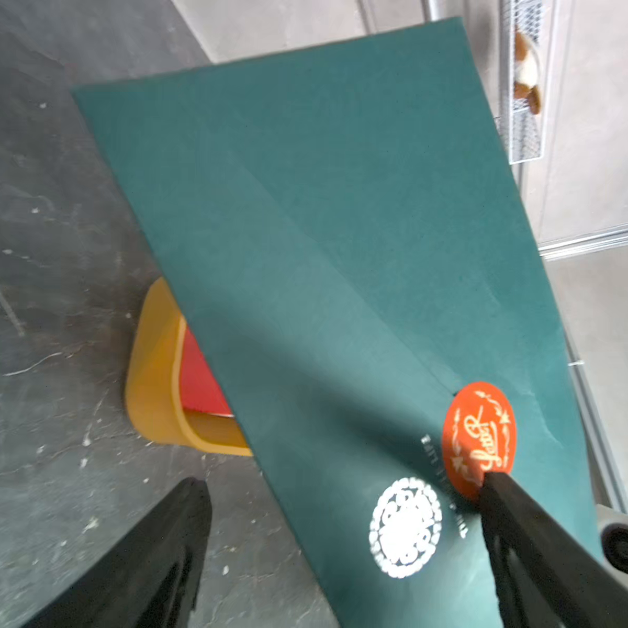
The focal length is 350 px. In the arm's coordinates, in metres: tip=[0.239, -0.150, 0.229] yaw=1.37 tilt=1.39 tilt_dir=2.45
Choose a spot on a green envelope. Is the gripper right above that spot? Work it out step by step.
Green envelope: pixel (315, 179)
Going straight down, the gripper lands at: (344, 499)
Offset right in the picture ≈ -0.047 m
Offset up in the picture ≈ 0.064 m
Picture right, in the arm's axes = (cos(yaw), sin(yaw)) = (cos(1.37), sin(1.37)) = (0.199, 0.980)
Picture up, in the arm's axes = (-sin(yaw), cos(yaw)) = (-0.980, 0.199)
Move = offset right · picture right + offset up · picture up = -0.047 · (0.199, 0.980) + 0.064 · (-0.980, 0.199) = (-0.072, -0.033) m
Target = tip + move = (0.239, -0.150) + (-0.072, -0.033) = (0.167, -0.183) m
Length of the move = √((-0.072)² + (-0.033)²) = 0.079 m
Lined up (within 0.02 m)? 0.079 ≥ 0.02, so no
